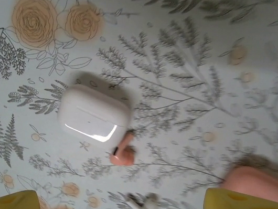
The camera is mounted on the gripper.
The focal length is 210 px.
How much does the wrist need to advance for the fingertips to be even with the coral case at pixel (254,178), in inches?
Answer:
Approx. 2.2 inches.
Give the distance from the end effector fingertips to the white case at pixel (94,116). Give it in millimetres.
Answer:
I'd put it at 82 millimetres.
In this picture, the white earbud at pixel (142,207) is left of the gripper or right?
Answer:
Right.
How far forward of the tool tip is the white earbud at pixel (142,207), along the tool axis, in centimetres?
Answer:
7.9 centimetres or so.
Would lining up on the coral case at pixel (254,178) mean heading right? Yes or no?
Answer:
yes
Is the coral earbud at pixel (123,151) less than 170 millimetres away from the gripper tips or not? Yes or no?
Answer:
yes
